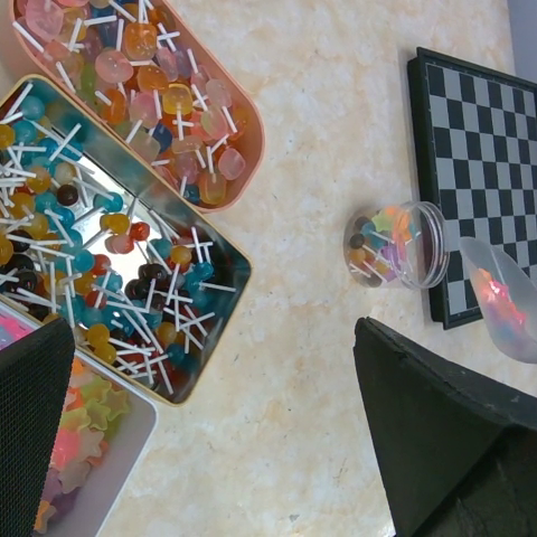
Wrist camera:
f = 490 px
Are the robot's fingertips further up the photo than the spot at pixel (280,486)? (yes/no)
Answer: Yes.
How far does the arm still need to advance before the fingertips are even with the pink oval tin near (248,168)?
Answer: 208mm.
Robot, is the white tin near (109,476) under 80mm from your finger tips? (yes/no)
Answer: No.
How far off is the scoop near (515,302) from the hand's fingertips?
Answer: 349mm.
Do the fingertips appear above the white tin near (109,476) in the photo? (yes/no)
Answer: Yes.
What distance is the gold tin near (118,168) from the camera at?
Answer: 315mm.
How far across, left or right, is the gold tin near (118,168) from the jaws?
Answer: Left by 63mm.
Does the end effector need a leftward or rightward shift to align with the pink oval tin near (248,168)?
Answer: Right.
